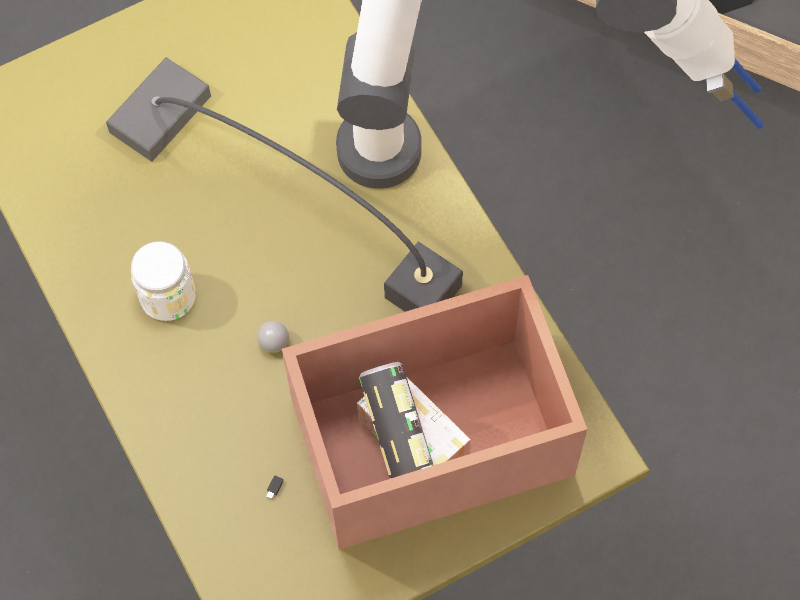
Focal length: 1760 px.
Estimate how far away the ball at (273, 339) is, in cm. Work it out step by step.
Actual size ≈ 3.8 cm
Edge pixels: (273, 321), (273, 352)
Apparent size = 352 − 321 = 31 px
Depth = focal length × actual size / apparent size = 1760 × 3.8 / 31 = 215.7 cm
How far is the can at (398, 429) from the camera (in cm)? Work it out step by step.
Actual size ≈ 12.6 cm
Edge pixels: (379, 366), (411, 471)
Apparent size = √((411 − 379)² + (471 − 366)²) = 110 px
Depth = focal length × actual size / apparent size = 1760 × 12.6 / 110 = 201.6 cm
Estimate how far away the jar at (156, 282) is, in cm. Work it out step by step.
Actual size ≈ 6.8 cm
Edge pixels: (136, 289), (189, 272)
Apparent size = √((189 − 136)² + (289 − 272)²) = 56 px
Depth = focal length × actual size / apparent size = 1760 × 6.8 / 56 = 213.7 cm
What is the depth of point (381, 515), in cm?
202.9
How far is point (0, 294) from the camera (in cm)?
308.3
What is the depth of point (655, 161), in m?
3.17
